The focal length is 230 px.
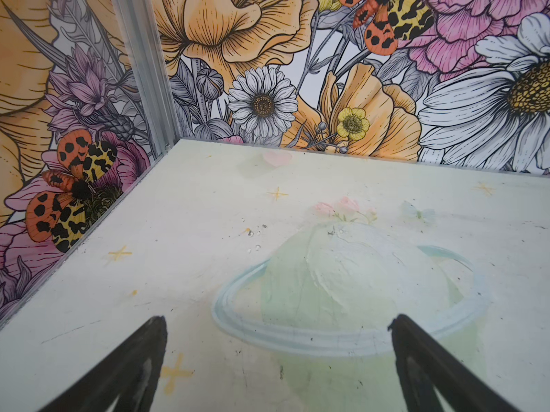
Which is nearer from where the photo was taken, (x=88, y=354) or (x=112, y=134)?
(x=88, y=354)

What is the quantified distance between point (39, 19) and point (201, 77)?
8.24 inches

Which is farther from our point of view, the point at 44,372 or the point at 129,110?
the point at 129,110

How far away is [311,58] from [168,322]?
0.39 metres

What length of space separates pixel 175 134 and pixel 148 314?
0.34 meters

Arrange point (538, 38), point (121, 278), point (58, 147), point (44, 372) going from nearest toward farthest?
point (44, 372)
point (121, 278)
point (58, 147)
point (538, 38)

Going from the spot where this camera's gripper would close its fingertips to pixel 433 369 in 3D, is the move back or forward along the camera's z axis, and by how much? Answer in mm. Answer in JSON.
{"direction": "back", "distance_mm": 26}

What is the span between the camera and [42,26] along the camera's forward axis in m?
0.24

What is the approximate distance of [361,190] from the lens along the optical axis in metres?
0.35

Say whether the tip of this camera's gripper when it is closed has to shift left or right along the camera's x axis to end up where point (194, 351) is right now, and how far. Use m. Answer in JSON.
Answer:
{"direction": "left", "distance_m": 0.068}

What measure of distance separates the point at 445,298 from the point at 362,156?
29.4 centimetres

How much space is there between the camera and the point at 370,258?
0.859 feet

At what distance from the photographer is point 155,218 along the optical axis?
0.30m

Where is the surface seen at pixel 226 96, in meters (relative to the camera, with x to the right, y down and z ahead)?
(-0.089, -0.190, 0.426)

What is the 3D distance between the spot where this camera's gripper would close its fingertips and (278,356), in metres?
0.12

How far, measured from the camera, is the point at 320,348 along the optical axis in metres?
0.20

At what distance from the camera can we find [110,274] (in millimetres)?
241

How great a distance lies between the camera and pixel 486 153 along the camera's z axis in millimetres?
425

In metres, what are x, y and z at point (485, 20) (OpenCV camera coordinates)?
(0.296, -0.245, 0.310)

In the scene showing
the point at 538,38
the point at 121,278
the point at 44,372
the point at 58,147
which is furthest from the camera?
the point at 538,38

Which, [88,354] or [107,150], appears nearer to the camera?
[88,354]

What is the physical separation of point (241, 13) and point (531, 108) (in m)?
0.49

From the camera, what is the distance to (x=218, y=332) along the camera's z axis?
203 millimetres

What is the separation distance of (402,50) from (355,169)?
18.2 cm

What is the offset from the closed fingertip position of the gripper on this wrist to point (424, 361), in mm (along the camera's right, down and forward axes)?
(46, 0, -21)

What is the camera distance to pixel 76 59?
0.914ft

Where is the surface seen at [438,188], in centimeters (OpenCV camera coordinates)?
(26.1, -2.7, 36.0)
